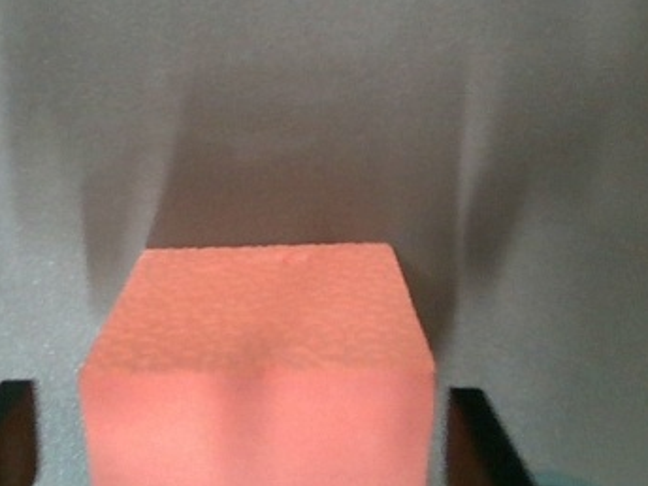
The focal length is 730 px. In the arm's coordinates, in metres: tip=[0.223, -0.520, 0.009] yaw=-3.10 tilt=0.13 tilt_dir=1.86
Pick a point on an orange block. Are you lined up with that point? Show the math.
Orange block: pixel (255, 445)
Going straight down, the gripper lands at: (242, 427)
Error right in the picture ≈ 0.004 m
Error up in the picture ≈ 0.023 m (measured parallel to the ground, though from here the point appears below the landing spot)
Picture right, in the arm's axes = (cos(yaw), sin(yaw)) = (cos(-3.10), sin(-3.10)) = (-0.999, -0.042)
Picture up, in the arm's axes = (-sin(yaw), cos(yaw)) = (0.042, -0.999)
Move = error right × picture right + error up × picture up = 0.004 × (-0.999, -0.042) + 0.023 × (0.042, -0.999) = (-0.003, -0.023) m
Target = tip + move = (0.223, -0.520) + (-0.003, -0.023) = (0.220, -0.543) m
Distance to move = √((-0.003)² + (-0.023)²) = 0.023 m
Lined up (within 0.02 m)? 0.023 ≥ 0.02, so no
